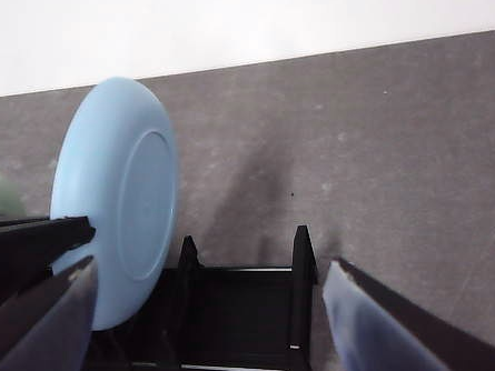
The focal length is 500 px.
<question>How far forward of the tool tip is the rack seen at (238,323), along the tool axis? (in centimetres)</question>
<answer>27.9 cm</answer>
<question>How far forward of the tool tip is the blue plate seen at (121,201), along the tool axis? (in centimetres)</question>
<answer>22.2 cm</answer>
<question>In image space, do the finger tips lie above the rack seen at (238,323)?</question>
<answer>yes</answer>
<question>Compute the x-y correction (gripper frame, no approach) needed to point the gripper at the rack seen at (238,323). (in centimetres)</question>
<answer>right: 2.5 cm, down: 23.7 cm</answer>
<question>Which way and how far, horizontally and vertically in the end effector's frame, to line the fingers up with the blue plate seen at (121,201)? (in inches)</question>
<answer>left: 2.6 in, down: 3.2 in</answer>
